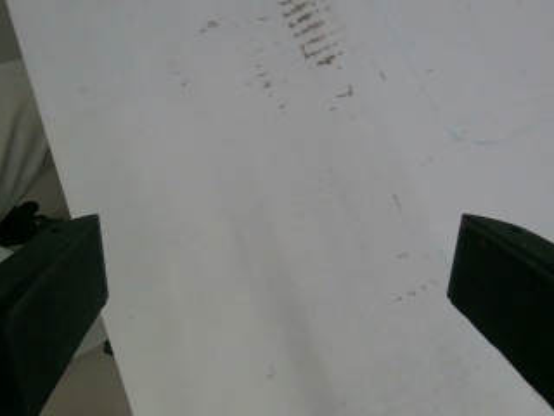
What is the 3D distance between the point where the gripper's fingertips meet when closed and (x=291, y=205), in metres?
0.177

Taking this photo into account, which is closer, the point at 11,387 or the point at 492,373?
the point at 11,387

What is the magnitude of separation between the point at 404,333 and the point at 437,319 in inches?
1.02

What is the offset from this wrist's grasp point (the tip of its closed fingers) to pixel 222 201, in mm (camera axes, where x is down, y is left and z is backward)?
(-13, 40, -173)

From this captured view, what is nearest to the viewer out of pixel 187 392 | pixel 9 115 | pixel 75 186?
pixel 187 392

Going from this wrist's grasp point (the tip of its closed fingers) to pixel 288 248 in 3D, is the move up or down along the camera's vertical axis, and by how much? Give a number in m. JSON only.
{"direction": "down", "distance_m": 0.022}

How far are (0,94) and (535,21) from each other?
55.9cm

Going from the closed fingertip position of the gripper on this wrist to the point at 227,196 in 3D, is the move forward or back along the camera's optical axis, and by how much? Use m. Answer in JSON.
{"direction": "forward", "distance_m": 0.174}

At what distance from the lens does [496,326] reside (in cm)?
8.6

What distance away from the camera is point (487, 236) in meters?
0.087

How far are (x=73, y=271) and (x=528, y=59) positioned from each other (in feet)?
1.239

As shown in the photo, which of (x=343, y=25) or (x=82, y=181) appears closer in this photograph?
(x=82, y=181)

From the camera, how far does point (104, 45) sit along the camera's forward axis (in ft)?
1.005

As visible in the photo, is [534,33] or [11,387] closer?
[11,387]

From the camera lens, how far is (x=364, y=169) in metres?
0.299

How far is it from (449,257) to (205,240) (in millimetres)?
181

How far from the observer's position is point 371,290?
0.920ft

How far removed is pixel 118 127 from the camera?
29.2 centimetres

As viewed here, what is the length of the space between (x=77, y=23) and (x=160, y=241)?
8.17 inches

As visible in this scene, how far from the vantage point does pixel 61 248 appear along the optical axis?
0.074 meters

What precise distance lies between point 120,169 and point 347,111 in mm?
186

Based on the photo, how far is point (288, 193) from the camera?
29.0 cm

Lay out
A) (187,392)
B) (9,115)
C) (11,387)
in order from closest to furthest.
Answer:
1. (11,387)
2. (187,392)
3. (9,115)

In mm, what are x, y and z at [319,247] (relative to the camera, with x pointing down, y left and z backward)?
(29, -31, -284)

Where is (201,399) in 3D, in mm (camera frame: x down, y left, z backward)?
(134, 53, -257)

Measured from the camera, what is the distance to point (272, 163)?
0.294m

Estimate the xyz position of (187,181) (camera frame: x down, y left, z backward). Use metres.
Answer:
(-0.021, 0.070, -0.287)
